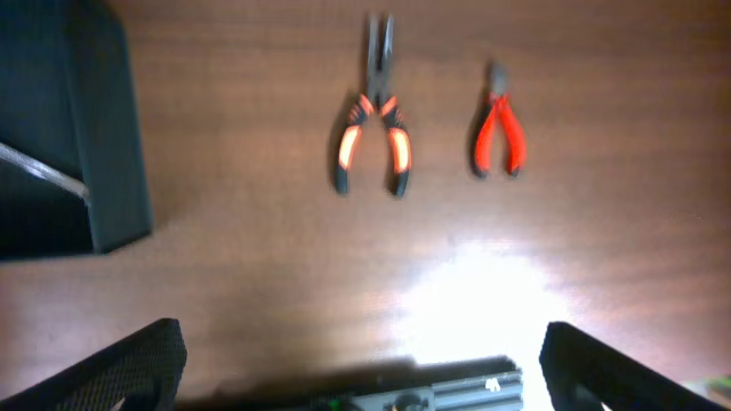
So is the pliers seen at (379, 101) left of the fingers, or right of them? Right
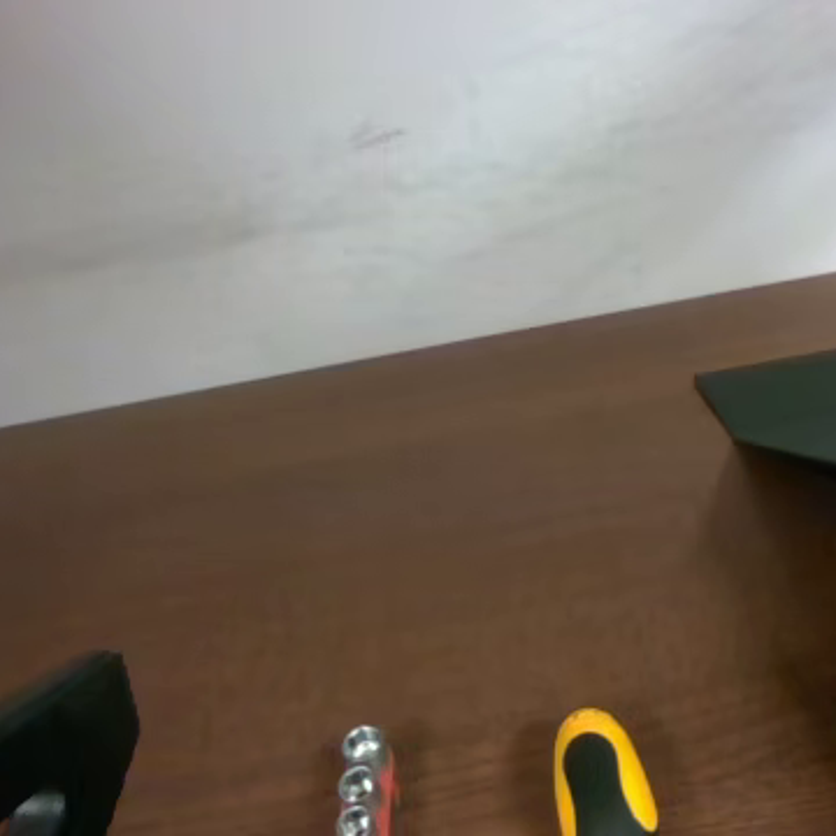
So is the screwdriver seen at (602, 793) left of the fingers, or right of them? Right
